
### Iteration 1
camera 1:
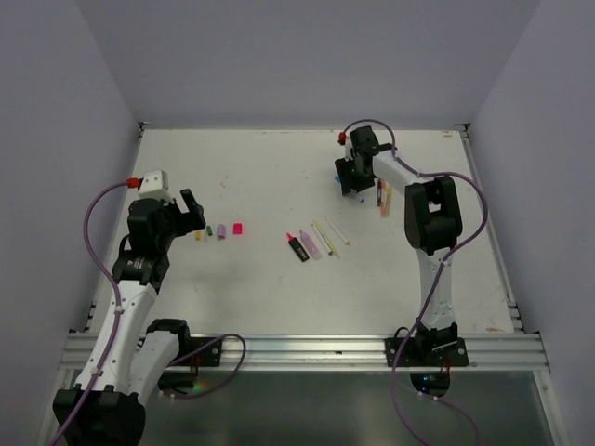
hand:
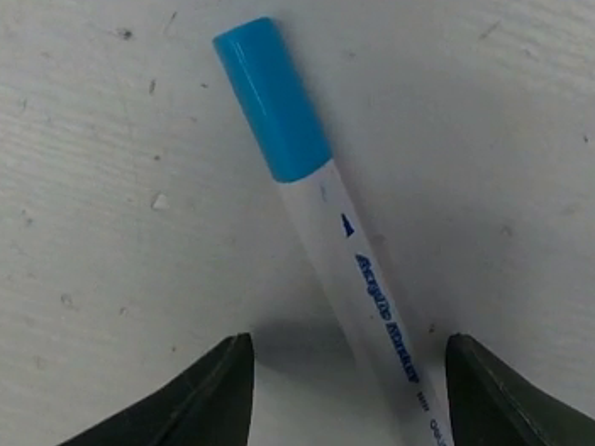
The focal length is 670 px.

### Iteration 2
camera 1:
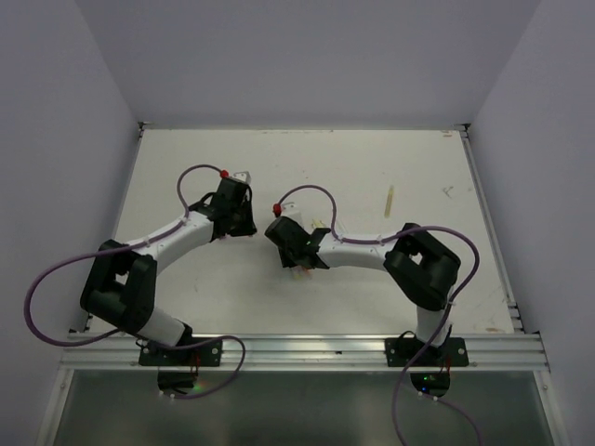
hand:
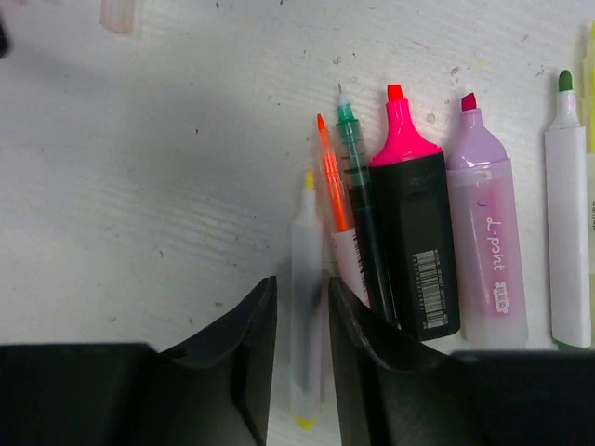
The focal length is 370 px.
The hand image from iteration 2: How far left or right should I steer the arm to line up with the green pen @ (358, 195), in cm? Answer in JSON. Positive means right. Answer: {"right_cm": 2.2}
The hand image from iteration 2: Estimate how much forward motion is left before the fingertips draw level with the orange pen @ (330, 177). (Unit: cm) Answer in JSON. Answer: {"answer_cm": 2.3}
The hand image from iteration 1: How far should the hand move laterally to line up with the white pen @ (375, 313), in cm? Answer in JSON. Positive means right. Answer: {"right_cm": 0.6}
